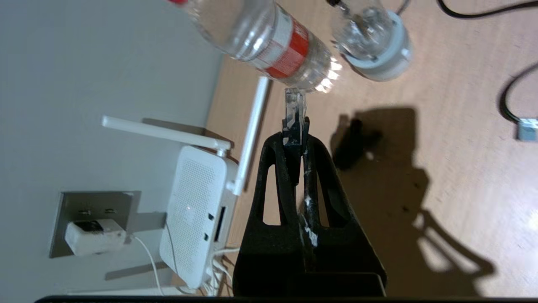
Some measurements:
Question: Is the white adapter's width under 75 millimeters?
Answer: yep

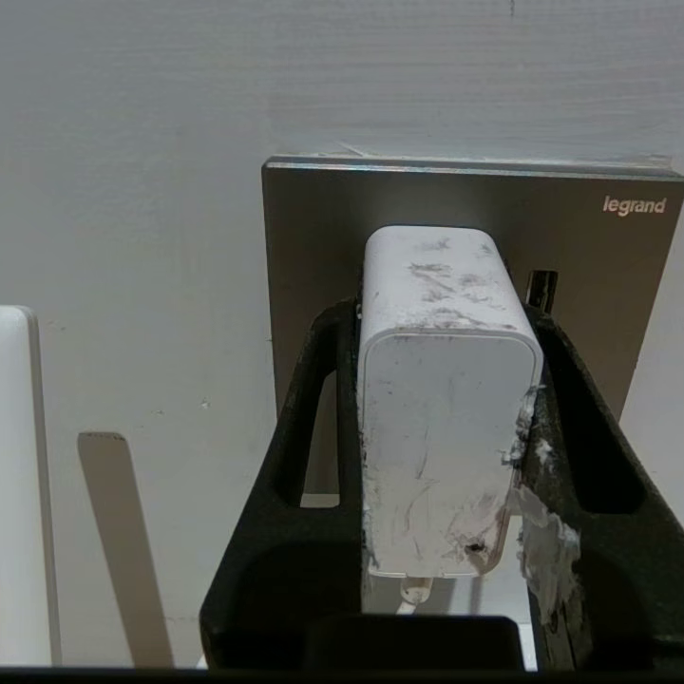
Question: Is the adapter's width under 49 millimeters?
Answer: yep

